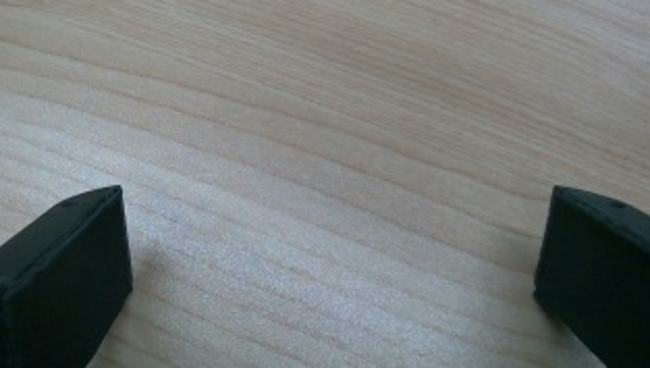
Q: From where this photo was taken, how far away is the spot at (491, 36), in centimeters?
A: 13.5
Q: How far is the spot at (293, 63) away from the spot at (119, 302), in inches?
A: 3.0
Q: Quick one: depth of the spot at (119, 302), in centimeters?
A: 8.4
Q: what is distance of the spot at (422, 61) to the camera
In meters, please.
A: 0.129
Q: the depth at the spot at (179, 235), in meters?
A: 0.103
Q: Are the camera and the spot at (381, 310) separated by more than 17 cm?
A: no
